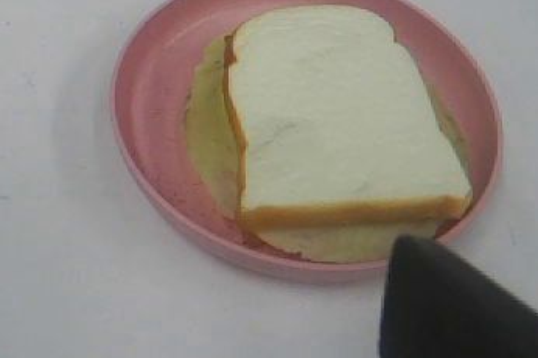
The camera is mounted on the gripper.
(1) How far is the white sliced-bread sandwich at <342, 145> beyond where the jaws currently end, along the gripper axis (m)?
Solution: 0.236 m.
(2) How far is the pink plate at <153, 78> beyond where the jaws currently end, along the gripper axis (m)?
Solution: 0.322 m.
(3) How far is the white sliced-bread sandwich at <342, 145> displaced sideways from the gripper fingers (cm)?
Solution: Right: 9.2 cm.
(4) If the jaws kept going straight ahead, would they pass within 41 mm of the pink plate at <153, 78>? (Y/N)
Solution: N.
